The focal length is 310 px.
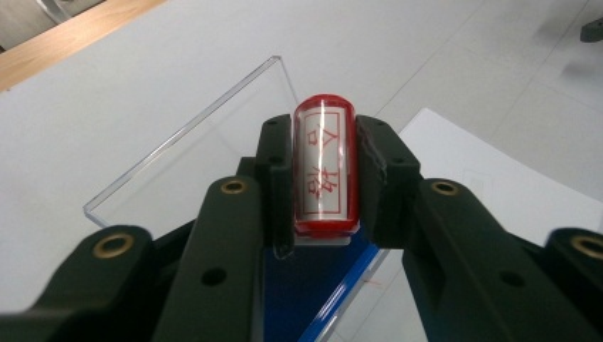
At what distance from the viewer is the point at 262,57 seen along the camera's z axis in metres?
0.325

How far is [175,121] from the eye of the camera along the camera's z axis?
0.284 metres

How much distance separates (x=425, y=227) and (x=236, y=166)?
0.672 ft

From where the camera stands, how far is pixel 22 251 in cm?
22.4

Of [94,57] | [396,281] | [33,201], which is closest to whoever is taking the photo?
[396,281]

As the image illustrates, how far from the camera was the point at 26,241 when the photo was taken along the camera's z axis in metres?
0.228

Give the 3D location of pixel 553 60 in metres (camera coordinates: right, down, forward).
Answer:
(0.264, -0.114, 0.317)

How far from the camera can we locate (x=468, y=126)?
10.80 inches

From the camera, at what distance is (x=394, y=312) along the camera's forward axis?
201 millimetres

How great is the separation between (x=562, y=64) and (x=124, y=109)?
0.441 meters

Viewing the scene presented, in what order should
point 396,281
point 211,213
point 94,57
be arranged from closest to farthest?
point 211,213 → point 396,281 → point 94,57

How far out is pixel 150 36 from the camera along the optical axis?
34.7cm

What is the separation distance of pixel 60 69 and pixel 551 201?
1.559 feet

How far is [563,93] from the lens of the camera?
11.58 inches

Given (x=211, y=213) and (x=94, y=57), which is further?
(x=94, y=57)

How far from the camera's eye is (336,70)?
0.313m

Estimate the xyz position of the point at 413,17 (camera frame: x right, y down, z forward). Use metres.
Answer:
(0.131, -0.177, 0.355)

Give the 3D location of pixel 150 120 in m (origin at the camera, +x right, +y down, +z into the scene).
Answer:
(-0.140, -0.047, 0.286)

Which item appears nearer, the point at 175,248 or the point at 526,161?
the point at 175,248

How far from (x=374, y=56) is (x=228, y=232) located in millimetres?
305

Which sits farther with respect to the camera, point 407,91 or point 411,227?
point 407,91

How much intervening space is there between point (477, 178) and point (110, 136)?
0.319 m

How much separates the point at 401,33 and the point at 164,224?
0.309 m
